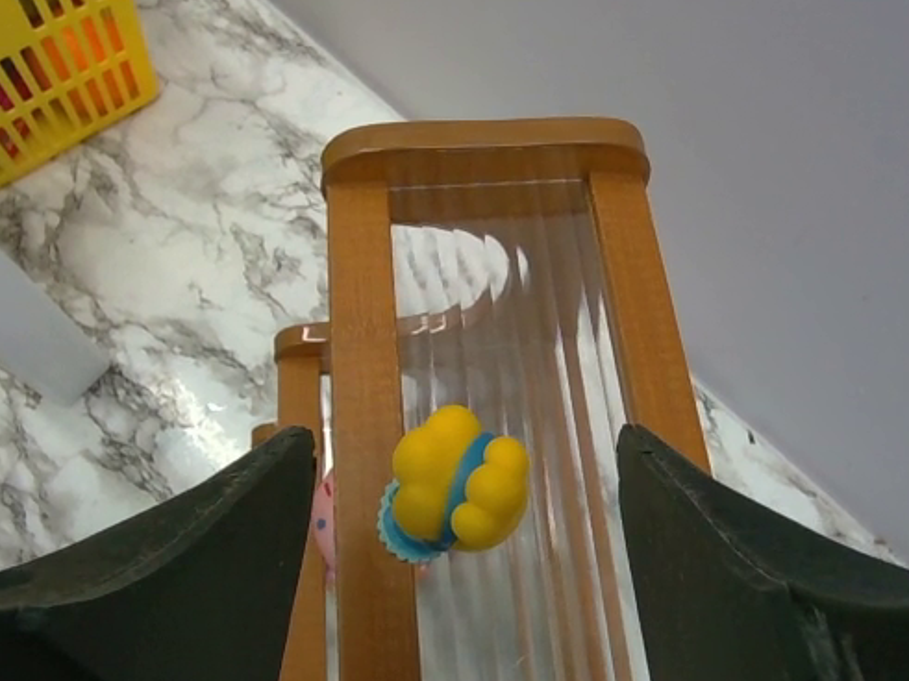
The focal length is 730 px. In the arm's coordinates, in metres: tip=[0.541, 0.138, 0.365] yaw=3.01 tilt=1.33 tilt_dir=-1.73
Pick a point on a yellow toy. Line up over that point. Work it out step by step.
Yellow toy: pixel (458, 495)
Where the gripper would land: (463, 443)
Error right in the picture ~ -0.002 m
Error up in the picture ~ -0.010 m
Picture right, in the arm's axes = (cos(yaw), sin(yaw)) = (cos(3.01), sin(3.01)) = (-0.991, 0.131)
Picture up, in the arm's axes = (-sin(yaw), cos(yaw)) = (-0.131, -0.991)
Move = error right * picture right + error up * picture up = -0.002 * (-0.991, 0.131) + (-0.010) * (-0.131, -0.991) = (0.003, 0.010) m
Target = tip + move = (0.541, 0.138) + (0.003, 0.010) = (0.544, 0.148) m
Distance to move = sqrt(0.003**2 + 0.010**2) = 0.010 m
Lined up before the move (within 0.02 m)? 0.010 < 0.02, so yes
